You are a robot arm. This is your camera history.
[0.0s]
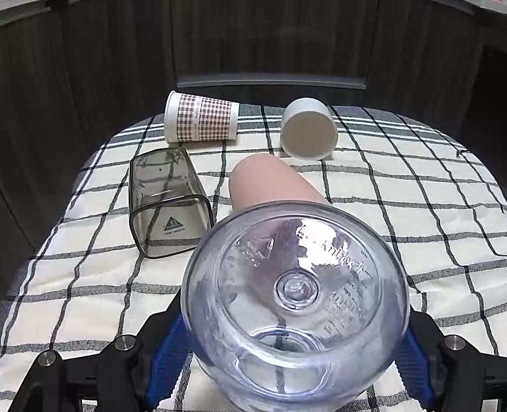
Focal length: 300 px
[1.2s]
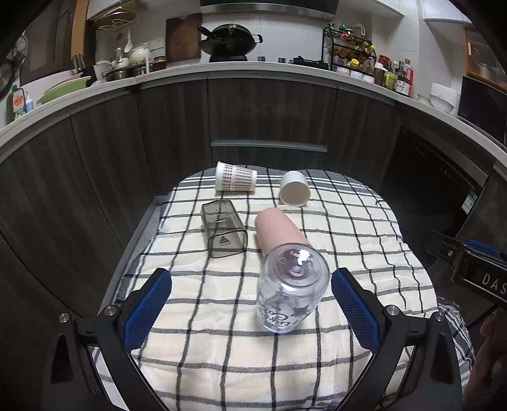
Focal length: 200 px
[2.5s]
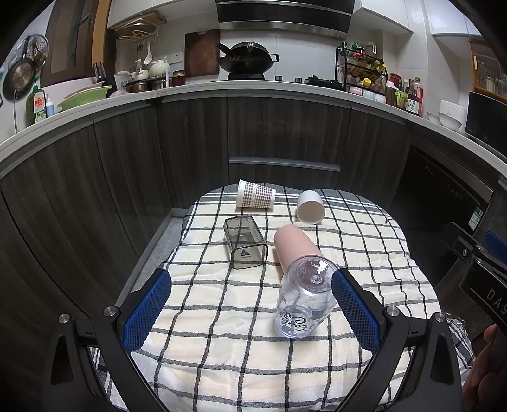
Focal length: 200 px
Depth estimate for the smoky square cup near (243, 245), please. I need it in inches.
Close to 12.5 inches.
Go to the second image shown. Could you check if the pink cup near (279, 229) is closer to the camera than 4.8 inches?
no
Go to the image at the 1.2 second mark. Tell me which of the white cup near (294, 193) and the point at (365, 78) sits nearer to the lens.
Going with the white cup near (294, 193).
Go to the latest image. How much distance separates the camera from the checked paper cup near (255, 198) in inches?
I'd estimate 18.7 inches.
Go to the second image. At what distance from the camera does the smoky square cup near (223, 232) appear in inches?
The depth is 11.5 inches.
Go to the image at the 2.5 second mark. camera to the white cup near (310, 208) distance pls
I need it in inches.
Around 17.1 inches.
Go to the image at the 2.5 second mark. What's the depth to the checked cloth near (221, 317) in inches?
I'd estimate 10.5 inches.
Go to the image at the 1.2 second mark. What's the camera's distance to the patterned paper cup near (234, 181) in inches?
It's 17.3 inches away.
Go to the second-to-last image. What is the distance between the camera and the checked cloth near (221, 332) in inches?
I'd say 8.9 inches.
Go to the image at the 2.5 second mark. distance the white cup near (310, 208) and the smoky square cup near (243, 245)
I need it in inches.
The distance is about 7.9 inches.
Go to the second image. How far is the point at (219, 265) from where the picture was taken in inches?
12.3 inches or so.
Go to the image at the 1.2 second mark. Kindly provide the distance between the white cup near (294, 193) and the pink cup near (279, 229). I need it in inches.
I get 6.0 inches.
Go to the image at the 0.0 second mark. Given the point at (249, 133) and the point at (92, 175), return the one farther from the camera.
The farther one is the point at (249, 133).
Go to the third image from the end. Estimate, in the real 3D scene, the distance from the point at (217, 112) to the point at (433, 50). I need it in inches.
It's about 32.1 inches.
